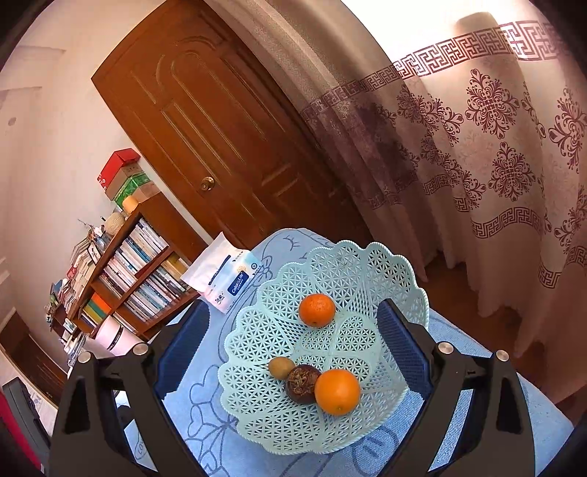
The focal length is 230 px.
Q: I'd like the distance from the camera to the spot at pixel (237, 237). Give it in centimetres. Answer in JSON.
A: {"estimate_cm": 126.0}
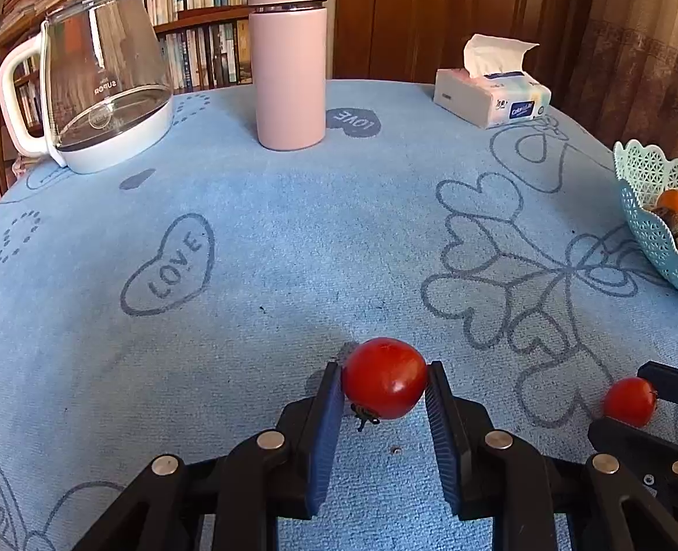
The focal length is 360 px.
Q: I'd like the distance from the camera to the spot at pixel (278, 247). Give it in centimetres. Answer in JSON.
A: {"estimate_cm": 21.3}
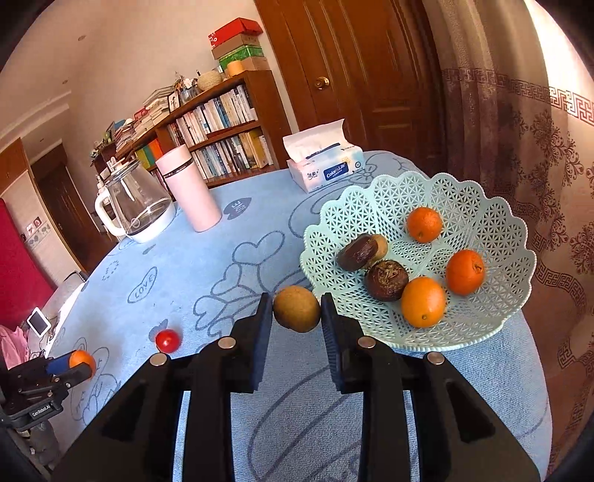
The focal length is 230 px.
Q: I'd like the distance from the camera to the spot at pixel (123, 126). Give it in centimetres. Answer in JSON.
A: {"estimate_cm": 127.6}
